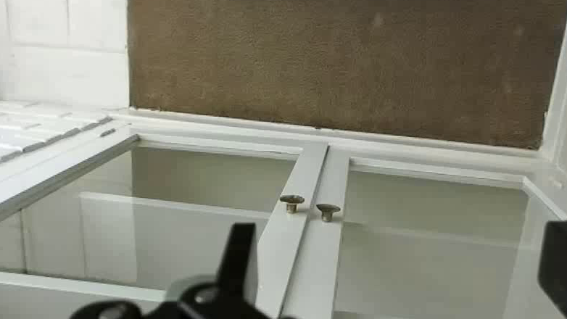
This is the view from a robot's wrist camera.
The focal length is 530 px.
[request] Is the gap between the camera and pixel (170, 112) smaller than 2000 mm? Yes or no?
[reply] Yes
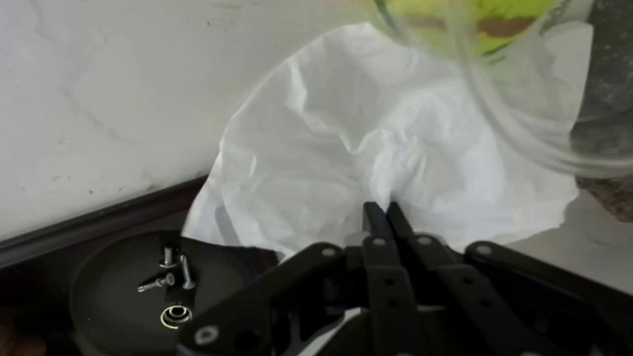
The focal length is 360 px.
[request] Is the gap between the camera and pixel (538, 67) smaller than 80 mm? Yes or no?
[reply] No
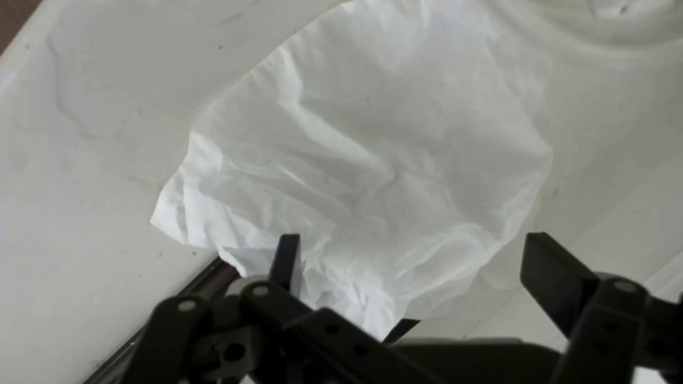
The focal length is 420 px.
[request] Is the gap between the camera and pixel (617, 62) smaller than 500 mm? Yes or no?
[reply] Yes
